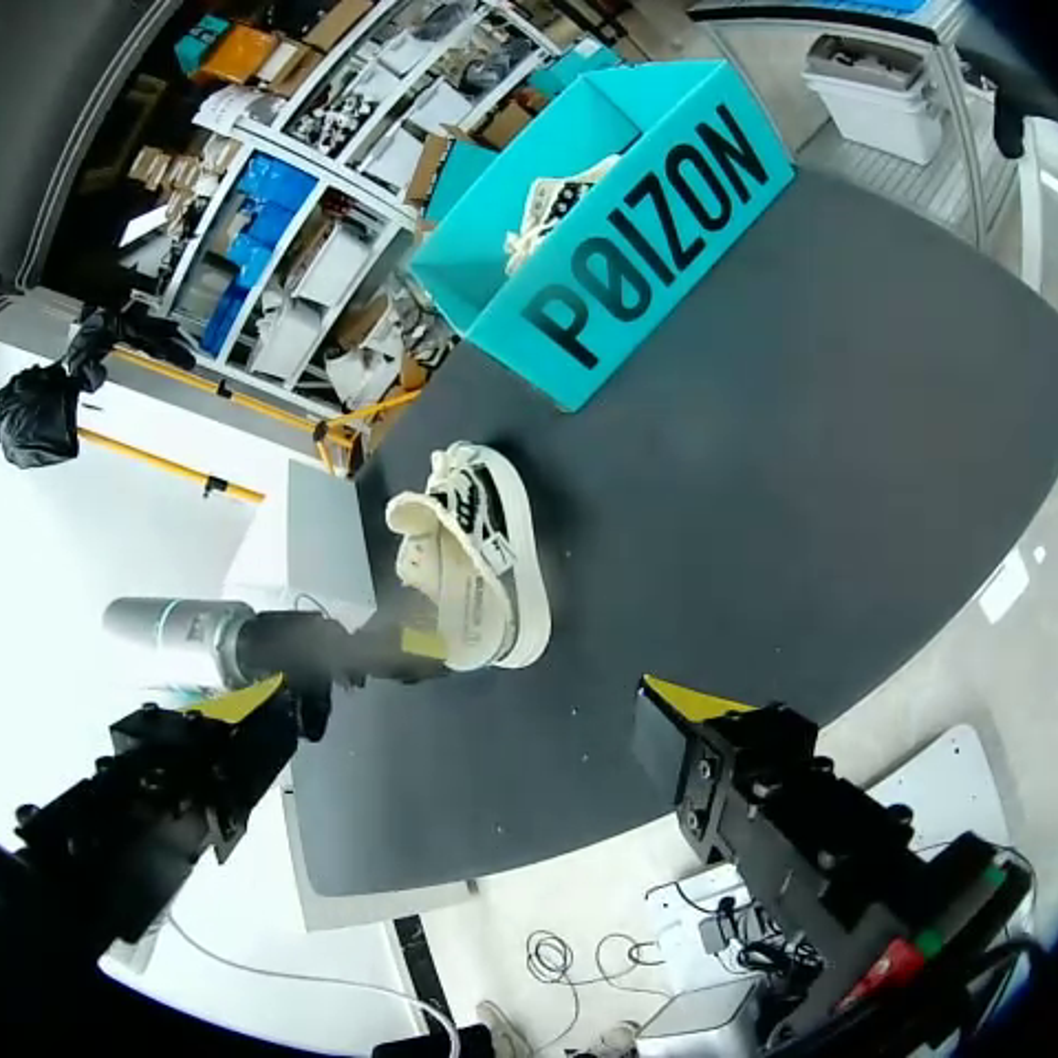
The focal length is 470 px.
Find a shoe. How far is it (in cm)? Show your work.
Position in the image: (492, 552)
Endpoints: (397, 574), (533, 546)
Span in the image = sqrt((533 - 397)**2 + (574 - 546)**2) = 139 px
Real span ~ 13.4 cm
Distance from the camera = focal length * real span / span in the image = 470 * 13.4 / 139 = 45.3 cm
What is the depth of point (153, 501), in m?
1.831
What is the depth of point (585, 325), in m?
0.394
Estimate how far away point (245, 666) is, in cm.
38.2
